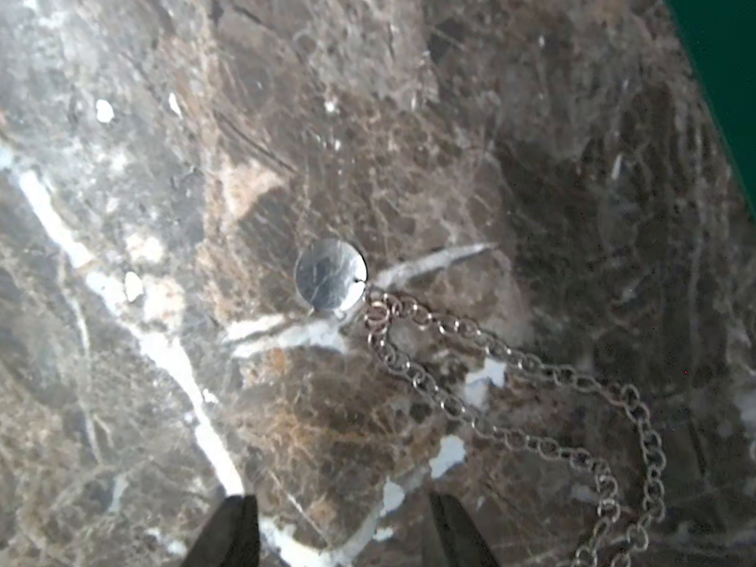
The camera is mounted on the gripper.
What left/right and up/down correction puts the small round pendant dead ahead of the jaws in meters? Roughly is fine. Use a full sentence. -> The in-plane displacement between the gripper axis and the small round pendant amounts to 0.00m left and 0.02m up.
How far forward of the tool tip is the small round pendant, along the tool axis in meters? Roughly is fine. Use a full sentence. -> Projected onto the approach axis, the distance from the fingertips to the small round pendant comes to 0.05m.
